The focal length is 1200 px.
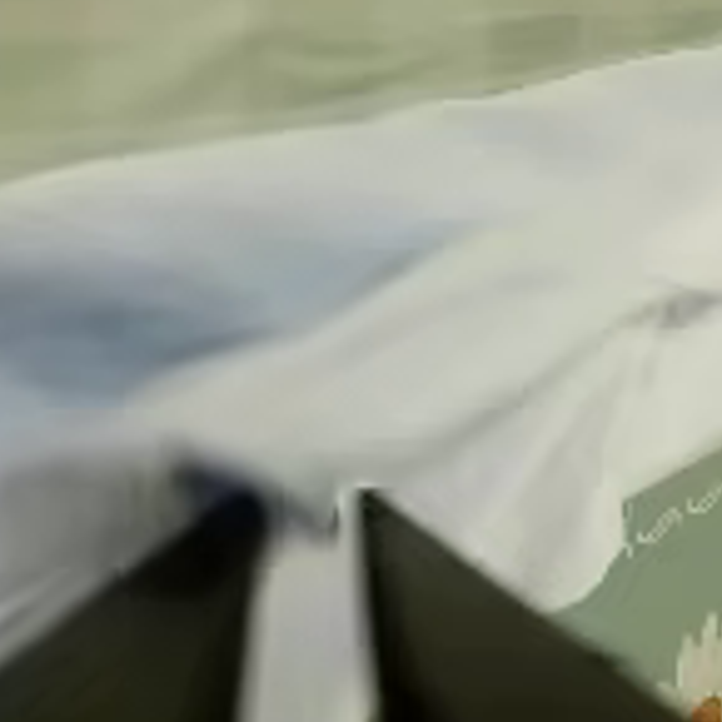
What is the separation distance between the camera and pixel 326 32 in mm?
260

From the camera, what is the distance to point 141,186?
0.771 ft

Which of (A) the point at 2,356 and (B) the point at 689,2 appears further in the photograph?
(B) the point at 689,2

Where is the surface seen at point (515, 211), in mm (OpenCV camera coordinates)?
(42, -40, 323)

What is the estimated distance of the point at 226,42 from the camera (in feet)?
0.793

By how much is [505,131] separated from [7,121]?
0.472ft

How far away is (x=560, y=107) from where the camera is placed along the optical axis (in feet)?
1.072

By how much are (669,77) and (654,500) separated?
0.479 feet

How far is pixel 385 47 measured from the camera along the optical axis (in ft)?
0.900

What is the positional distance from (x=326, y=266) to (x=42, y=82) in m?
0.085

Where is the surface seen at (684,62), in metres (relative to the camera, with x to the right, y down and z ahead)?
(0.099, -0.091, 0.366)

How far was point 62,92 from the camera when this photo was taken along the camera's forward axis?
0.217m

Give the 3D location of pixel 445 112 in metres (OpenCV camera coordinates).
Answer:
(0.021, -0.061, 0.294)

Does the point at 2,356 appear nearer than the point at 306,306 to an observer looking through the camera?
Yes

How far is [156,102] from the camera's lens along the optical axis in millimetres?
233

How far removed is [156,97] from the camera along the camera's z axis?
0.762 ft

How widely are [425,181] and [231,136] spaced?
0.064 m

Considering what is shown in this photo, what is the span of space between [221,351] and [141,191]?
1.67 inches

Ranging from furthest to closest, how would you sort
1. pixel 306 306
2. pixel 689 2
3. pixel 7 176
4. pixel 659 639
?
pixel 659 639 → pixel 689 2 → pixel 306 306 → pixel 7 176

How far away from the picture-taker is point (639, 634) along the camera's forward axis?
0.434m

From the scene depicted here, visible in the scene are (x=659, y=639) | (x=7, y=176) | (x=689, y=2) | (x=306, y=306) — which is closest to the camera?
(x=7, y=176)

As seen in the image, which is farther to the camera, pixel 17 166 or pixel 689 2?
pixel 689 2

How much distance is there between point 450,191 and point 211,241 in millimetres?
77
